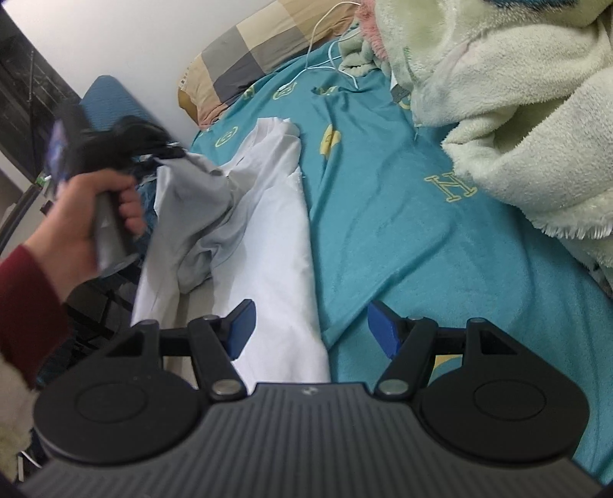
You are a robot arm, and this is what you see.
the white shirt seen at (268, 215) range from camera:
32 centimeters
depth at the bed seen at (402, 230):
25 centimeters
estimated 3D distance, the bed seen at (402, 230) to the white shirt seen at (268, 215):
15 centimeters
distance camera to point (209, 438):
4 centimeters
